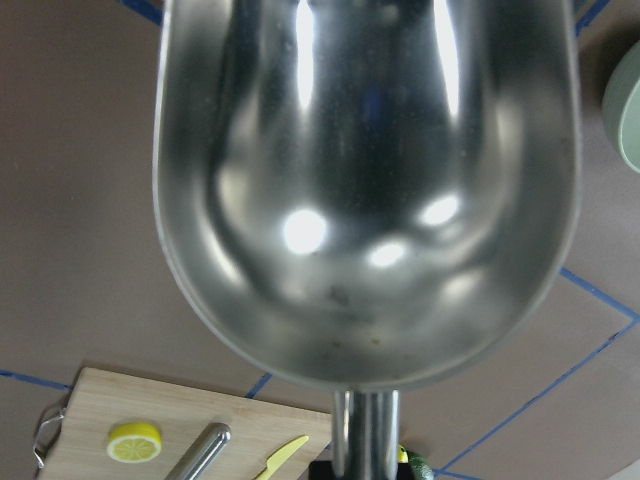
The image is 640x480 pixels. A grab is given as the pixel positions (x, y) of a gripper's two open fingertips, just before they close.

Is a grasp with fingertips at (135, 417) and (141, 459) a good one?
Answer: Yes

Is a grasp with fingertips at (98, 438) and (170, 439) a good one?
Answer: Yes

